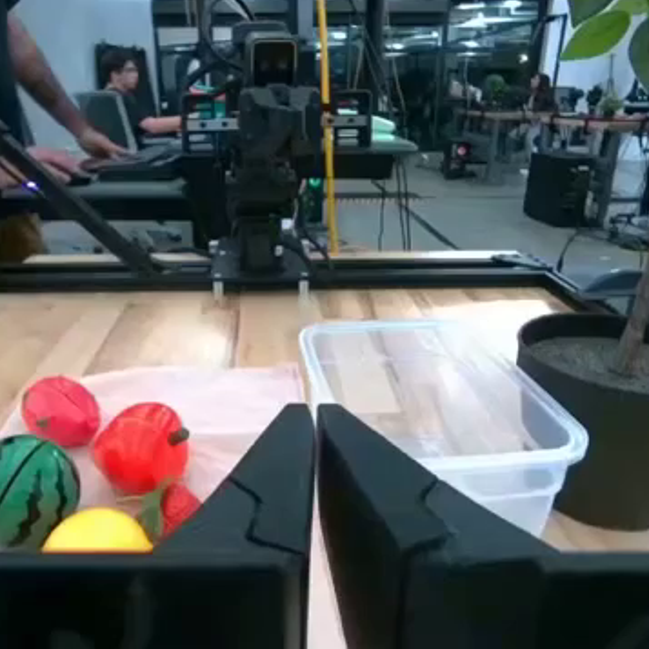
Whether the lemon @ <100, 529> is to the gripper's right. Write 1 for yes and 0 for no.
0
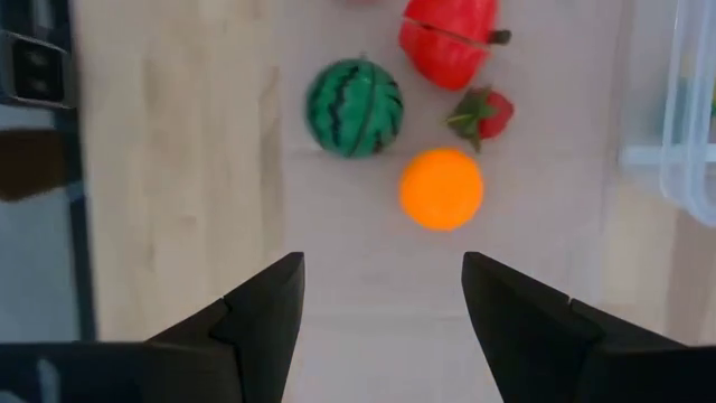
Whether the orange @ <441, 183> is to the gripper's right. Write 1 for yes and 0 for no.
1
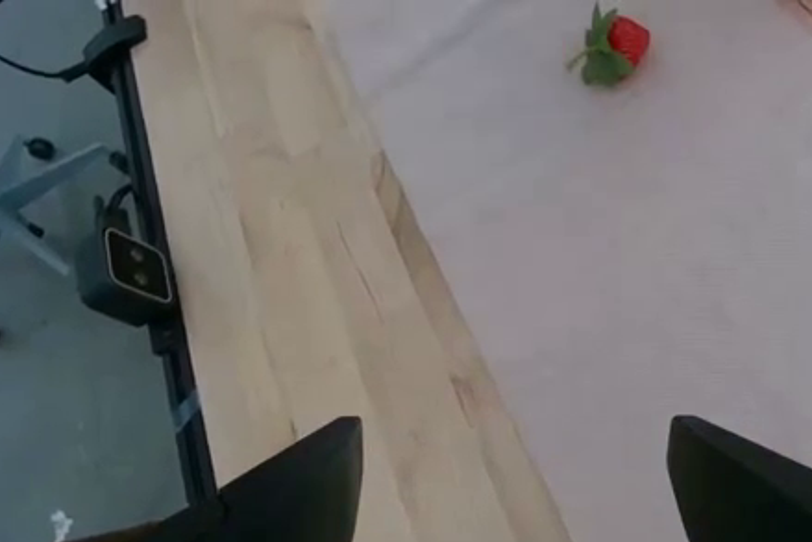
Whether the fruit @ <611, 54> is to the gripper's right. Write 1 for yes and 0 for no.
1
